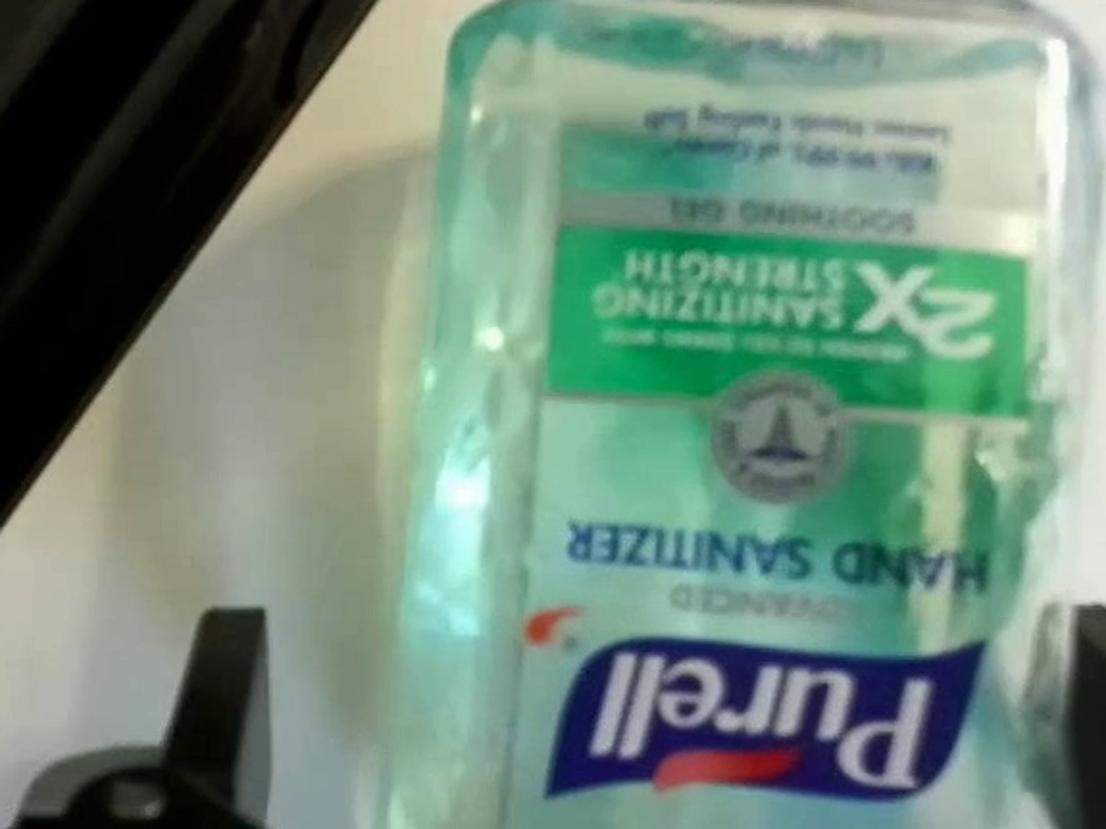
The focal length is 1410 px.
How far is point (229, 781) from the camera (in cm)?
12.6
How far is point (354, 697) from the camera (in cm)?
17.5
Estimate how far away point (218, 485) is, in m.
0.179
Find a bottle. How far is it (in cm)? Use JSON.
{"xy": [729, 641], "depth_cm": 14.1}
